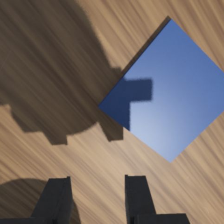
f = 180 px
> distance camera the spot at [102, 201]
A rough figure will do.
Around 171mm.
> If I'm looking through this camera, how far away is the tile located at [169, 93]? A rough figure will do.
Around 136mm.
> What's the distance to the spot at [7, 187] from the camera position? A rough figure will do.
Around 160mm.
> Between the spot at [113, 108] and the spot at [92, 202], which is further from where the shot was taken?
The spot at [92, 202].
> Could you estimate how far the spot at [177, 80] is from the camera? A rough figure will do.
Around 134mm.
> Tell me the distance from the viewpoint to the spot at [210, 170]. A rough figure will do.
Around 167mm.
